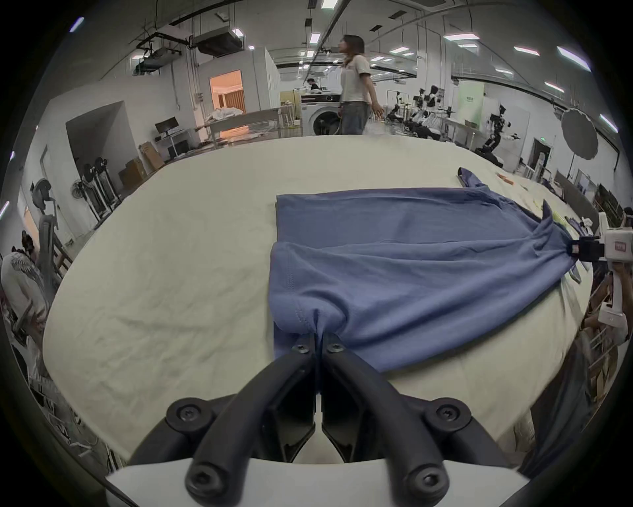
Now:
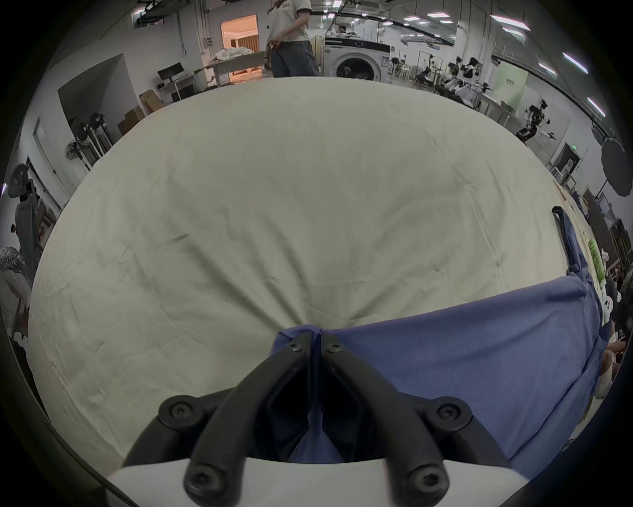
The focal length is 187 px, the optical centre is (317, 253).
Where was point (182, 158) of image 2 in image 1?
[224, 193]
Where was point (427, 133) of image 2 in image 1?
[360, 168]
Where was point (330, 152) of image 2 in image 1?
[302, 186]
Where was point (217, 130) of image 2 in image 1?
[240, 179]
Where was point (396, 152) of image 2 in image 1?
[336, 181]
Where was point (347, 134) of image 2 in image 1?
[311, 177]
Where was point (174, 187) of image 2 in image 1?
[225, 204]
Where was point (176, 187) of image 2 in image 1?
[226, 204]
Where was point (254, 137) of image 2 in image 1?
[264, 183]
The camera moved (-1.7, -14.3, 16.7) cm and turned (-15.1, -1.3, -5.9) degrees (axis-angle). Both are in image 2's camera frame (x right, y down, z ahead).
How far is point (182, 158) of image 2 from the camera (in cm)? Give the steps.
In image 1: (224, 193)
Lens distortion: too large to triangulate
Estimated depth ≈ 18.3 cm
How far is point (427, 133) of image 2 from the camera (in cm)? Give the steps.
In image 1: (360, 168)
Lens distortion: too large to triangulate
Estimated depth ≈ 22.5 cm
